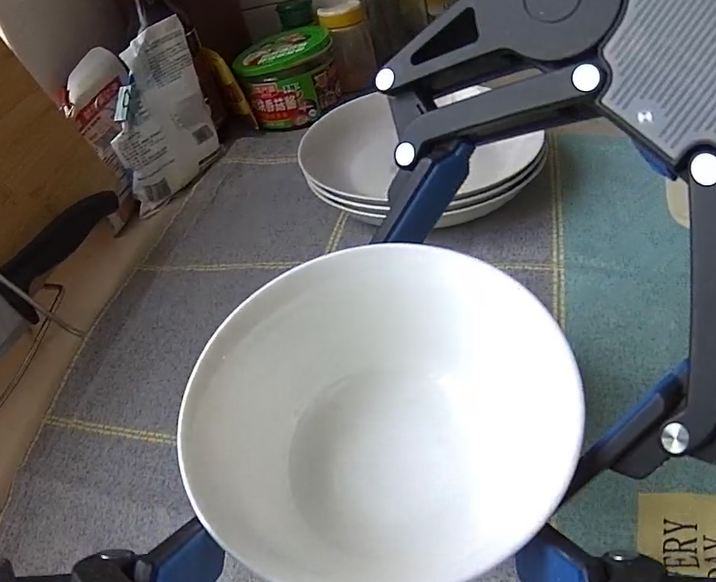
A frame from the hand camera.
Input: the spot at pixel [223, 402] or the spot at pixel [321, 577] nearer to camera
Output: spot at pixel [321, 577]
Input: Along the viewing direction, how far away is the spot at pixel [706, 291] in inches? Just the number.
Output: 4.5
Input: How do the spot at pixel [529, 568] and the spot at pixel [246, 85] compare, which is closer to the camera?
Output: spot at pixel [529, 568]
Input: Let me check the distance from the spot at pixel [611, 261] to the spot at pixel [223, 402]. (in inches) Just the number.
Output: 11.1
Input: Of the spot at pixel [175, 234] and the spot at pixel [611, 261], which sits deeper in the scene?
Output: spot at pixel [175, 234]
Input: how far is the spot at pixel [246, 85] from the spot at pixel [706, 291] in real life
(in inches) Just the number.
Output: 20.8
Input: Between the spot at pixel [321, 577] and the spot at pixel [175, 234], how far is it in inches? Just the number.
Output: 15.9
